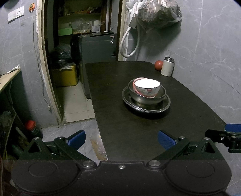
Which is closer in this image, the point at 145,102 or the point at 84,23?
the point at 145,102

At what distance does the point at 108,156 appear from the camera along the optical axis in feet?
0.744

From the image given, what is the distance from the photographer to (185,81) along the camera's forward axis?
21.49 inches

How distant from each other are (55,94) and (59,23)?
143.4 cm

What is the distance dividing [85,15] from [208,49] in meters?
2.048

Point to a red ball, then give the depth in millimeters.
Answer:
[158,65], 648 millimeters

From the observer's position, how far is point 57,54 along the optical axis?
1464mm

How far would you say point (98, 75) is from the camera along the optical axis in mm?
541

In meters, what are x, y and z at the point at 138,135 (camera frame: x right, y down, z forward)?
(0.041, 0.083, 0.279)

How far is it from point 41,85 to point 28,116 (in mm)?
438

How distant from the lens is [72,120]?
125.4 centimetres

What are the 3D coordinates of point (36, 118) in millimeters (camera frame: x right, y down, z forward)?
(-967, 172, 991)

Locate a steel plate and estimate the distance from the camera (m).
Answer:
(146, 106), 0.330 m

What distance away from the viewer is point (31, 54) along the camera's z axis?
63.7cm

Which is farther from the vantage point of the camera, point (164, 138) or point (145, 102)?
point (145, 102)

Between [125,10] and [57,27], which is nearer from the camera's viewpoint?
[125,10]

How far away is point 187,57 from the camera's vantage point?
19.56 inches

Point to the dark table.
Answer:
[135,135]

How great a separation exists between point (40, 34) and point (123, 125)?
0.935 metres

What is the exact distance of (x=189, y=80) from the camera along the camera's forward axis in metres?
0.523
